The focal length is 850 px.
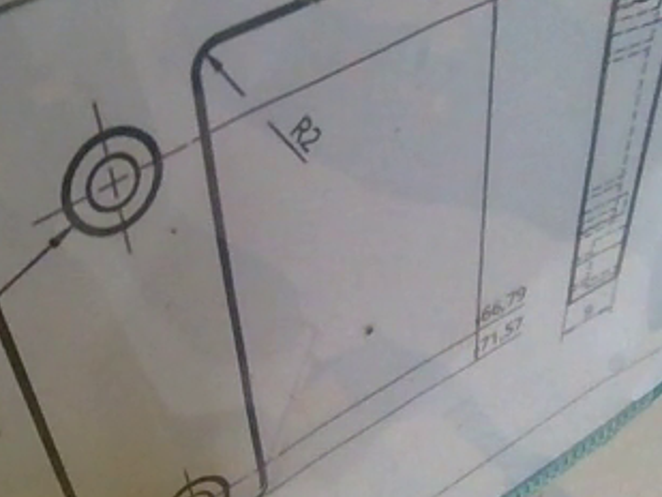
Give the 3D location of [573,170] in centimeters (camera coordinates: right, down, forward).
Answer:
(3.2, -1.0, 12.1)

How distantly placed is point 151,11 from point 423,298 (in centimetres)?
5.8

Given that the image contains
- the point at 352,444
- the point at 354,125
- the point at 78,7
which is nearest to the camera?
the point at 78,7

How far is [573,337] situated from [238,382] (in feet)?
0.23

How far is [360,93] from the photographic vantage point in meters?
0.09

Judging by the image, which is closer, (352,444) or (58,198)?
(58,198)

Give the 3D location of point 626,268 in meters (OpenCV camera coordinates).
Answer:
(0.047, 0.004, 0.145)

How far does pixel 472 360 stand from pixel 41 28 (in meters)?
0.09

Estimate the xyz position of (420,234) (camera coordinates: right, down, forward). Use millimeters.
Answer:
(10, -2, 105)

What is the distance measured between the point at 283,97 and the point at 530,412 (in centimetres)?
8.8

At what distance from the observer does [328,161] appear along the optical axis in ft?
0.29

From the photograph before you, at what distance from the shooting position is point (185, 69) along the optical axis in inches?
2.80

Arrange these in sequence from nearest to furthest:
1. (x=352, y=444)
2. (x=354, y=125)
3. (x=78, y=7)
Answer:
(x=78, y=7), (x=354, y=125), (x=352, y=444)

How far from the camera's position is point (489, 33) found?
96mm

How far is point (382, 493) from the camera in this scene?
12.9 cm

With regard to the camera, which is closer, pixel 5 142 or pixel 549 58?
pixel 5 142

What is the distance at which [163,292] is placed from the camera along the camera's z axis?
81 mm

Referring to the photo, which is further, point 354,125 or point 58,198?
point 354,125

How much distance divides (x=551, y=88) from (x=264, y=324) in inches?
1.82

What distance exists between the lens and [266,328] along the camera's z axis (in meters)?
0.09

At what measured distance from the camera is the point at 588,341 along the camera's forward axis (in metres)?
0.15

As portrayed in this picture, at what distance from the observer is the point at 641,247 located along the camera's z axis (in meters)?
0.14
